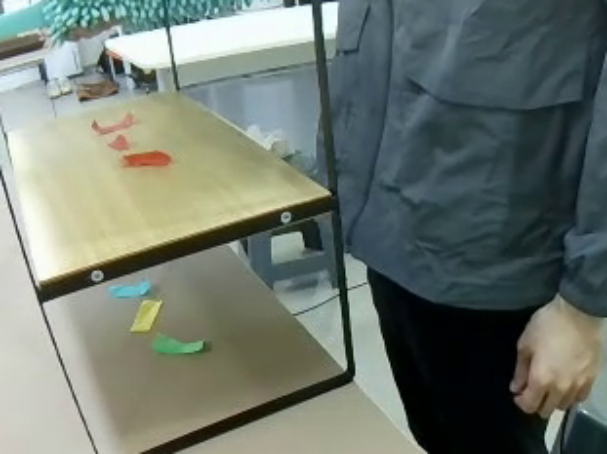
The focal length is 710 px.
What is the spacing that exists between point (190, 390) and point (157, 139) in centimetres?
22.8

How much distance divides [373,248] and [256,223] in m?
0.301

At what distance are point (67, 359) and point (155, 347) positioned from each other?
86mm

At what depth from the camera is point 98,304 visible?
2.304 feet

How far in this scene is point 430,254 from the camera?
0.667m

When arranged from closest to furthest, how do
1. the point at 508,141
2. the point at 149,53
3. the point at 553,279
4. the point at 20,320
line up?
the point at 508,141 → the point at 553,279 → the point at 20,320 → the point at 149,53

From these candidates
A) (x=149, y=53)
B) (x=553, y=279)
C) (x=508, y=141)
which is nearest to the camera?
(x=508, y=141)

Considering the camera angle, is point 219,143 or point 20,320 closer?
point 219,143

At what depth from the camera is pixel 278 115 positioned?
2.829 metres

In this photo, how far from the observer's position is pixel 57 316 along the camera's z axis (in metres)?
0.690

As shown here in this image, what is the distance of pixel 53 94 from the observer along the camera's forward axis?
5.246m

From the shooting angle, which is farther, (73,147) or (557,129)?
(73,147)

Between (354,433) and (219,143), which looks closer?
(354,433)

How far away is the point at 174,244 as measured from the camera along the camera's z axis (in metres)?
0.439

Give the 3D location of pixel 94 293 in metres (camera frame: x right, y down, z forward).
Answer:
(-0.223, 0.067, 0.725)

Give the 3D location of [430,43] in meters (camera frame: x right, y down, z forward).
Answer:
(0.109, -0.164, 0.601)

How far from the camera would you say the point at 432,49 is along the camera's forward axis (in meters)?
0.603

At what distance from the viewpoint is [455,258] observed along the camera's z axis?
0.650 m

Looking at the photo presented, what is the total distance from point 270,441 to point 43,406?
0.207 metres

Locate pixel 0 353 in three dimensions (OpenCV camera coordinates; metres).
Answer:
(-0.298, 0.116, 0.637)

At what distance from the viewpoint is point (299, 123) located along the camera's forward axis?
9.352ft

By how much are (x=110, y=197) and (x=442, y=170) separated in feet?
0.965

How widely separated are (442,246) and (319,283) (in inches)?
70.83
